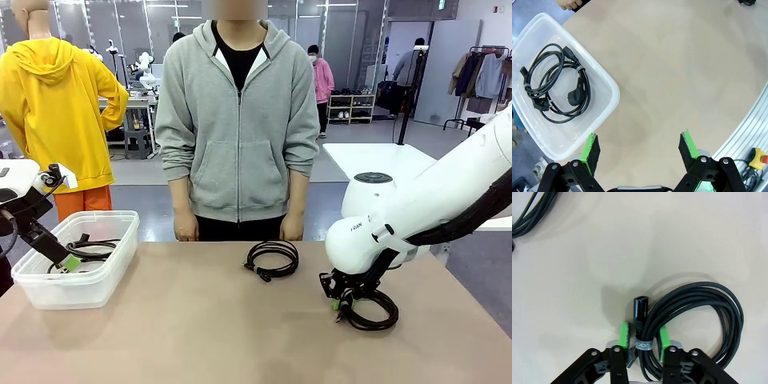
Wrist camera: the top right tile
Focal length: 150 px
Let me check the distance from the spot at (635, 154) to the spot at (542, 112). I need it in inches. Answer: 10.4 inches
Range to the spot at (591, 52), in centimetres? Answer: 36.9 centimetres
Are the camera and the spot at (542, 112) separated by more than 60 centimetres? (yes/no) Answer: no
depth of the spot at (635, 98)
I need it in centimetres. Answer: 35.6 centimetres
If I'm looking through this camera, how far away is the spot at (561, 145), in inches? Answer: 12.0 inches
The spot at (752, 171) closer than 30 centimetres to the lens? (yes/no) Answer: no
